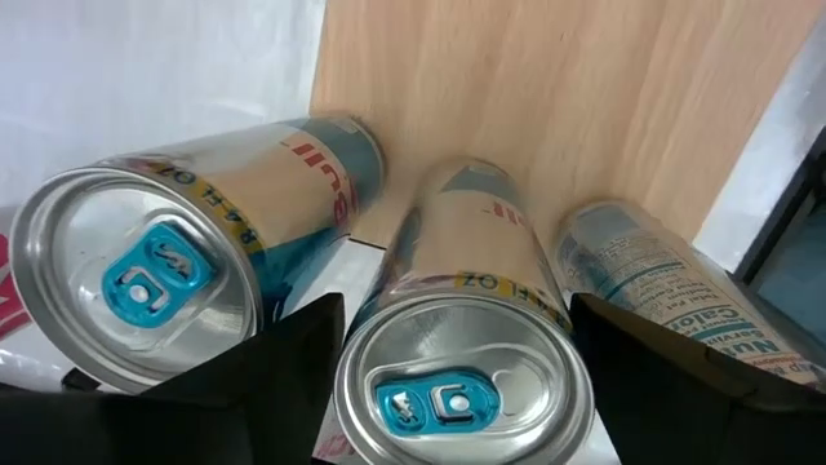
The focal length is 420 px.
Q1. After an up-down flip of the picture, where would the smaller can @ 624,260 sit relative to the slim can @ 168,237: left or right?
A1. right

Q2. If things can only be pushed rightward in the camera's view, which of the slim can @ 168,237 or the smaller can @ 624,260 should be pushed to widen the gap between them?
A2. the smaller can

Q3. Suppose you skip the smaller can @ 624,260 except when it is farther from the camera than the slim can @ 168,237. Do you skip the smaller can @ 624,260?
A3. no

